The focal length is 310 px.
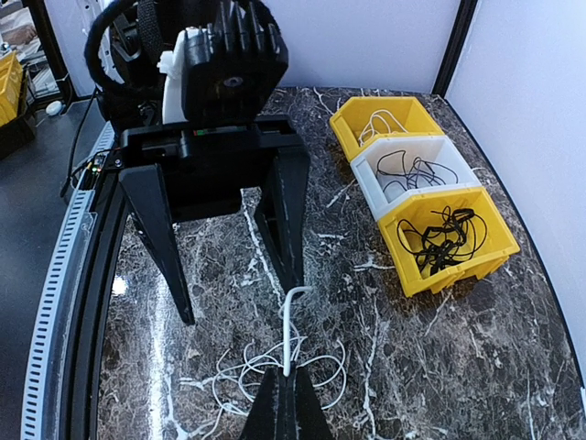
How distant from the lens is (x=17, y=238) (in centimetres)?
42.3

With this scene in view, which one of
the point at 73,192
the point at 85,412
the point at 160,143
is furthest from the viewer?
the point at 73,192

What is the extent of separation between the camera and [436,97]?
71.7 centimetres

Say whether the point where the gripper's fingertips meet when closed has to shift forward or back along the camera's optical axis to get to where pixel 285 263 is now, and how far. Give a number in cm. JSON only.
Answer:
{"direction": "forward", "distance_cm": 6.6}

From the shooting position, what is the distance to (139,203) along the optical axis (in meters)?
0.140

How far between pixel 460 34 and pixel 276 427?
87.1 centimetres

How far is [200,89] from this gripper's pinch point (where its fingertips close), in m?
0.111

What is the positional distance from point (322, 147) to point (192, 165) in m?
0.440

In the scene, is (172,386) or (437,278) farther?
(437,278)

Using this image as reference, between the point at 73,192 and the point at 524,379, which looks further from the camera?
the point at 73,192

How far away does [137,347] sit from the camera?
34.5 centimetres

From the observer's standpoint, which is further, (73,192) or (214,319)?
(73,192)

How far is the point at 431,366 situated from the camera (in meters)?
0.342

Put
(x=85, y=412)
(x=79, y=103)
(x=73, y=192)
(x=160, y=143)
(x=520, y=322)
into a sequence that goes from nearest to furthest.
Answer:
(x=160, y=143) → (x=85, y=412) → (x=520, y=322) → (x=73, y=192) → (x=79, y=103)

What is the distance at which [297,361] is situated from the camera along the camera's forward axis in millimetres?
349

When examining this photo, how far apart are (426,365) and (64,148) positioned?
772 millimetres

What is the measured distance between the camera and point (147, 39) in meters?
0.175

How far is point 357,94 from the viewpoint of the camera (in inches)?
27.28

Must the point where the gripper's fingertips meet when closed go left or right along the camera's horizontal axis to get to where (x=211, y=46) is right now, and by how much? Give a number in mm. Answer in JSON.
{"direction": "left", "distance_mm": 24}

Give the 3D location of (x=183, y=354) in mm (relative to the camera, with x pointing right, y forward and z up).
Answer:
(-123, 346, -162)

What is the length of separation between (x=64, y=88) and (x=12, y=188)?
1.016ft

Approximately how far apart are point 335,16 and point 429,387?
730 mm

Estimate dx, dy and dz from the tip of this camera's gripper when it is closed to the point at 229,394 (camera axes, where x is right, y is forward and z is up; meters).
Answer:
(-0.064, 0.228, -0.149)

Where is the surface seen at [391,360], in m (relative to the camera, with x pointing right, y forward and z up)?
(0.133, 0.349, -0.174)

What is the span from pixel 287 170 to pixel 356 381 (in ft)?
0.943

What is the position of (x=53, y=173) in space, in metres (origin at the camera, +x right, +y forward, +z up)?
(-0.468, 0.514, 0.095)

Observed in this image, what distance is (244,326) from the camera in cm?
37.3
